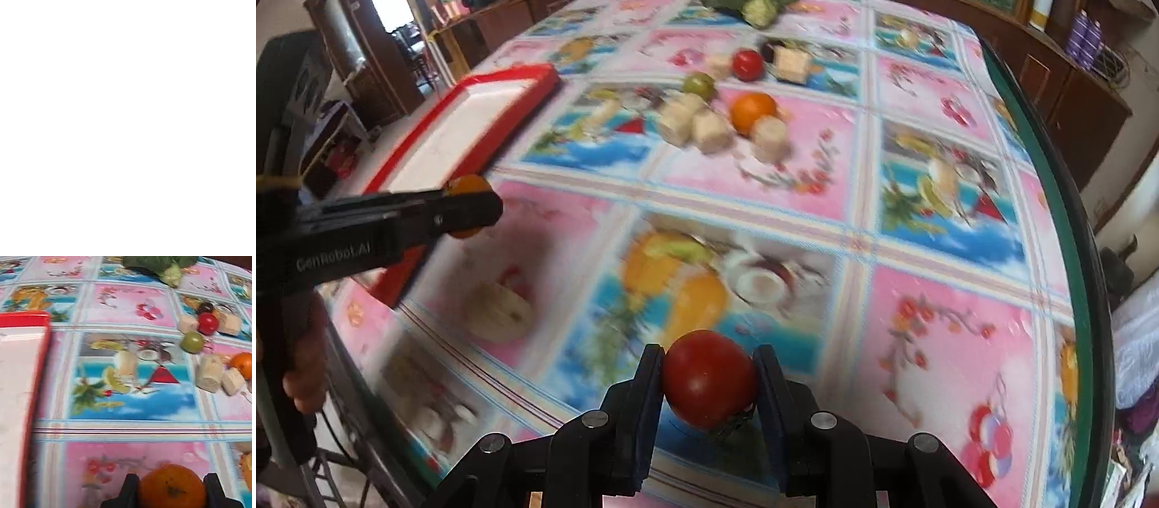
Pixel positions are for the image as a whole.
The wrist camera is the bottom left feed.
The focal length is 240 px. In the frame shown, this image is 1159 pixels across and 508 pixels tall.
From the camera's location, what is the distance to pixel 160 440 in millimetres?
195

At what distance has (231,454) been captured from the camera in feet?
0.624

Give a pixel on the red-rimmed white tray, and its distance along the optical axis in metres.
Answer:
(32, 386), 0.183 metres

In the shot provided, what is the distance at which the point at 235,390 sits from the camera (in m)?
0.225

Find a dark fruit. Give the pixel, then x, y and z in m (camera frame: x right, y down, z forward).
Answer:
(206, 308), at (0.118, -0.116, 0.333)

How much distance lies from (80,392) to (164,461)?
10.1cm

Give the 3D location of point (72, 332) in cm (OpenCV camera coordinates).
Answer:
(-6.8, -6.2, 28.4)

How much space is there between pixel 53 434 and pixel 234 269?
571 millimetres

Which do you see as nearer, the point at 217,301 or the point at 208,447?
the point at 208,447

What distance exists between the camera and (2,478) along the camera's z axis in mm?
156

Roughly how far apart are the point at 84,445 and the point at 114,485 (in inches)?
1.65

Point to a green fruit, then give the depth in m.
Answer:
(193,341), 0.266 m

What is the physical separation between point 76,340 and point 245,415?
20.9 cm

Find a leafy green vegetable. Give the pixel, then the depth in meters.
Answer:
[162,256], 0.388 meters

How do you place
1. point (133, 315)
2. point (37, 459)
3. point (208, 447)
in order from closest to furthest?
point (37, 459), point (208, 447), point (133, 315)

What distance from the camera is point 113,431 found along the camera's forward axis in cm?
19.8

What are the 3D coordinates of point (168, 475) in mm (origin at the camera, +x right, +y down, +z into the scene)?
(18, 40, 96)

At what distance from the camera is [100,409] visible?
0.695 feet

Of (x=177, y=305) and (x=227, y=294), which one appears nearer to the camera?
(x=177, y=305)

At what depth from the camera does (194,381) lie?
24.8 centimetres

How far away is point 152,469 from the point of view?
17.6cm
